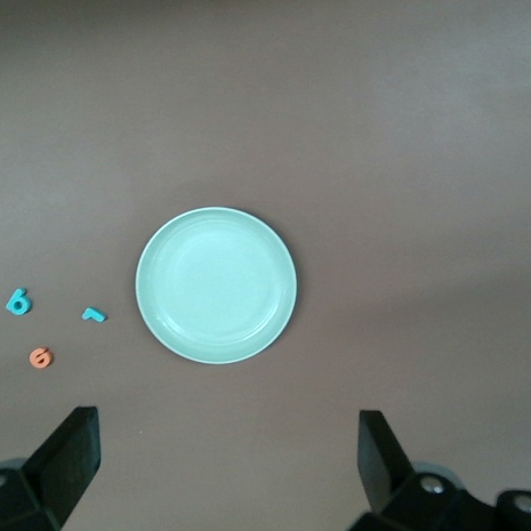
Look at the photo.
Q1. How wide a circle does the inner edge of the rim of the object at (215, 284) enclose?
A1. approx. 185 millimetres

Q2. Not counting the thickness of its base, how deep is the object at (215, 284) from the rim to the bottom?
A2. approx. 19 millimetres

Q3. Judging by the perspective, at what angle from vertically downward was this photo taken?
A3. approx. 8 degrees

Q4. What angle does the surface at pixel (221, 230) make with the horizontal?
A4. approx. 8 degrees

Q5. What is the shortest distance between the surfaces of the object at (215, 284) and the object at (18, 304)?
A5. approx. 143 millimetres

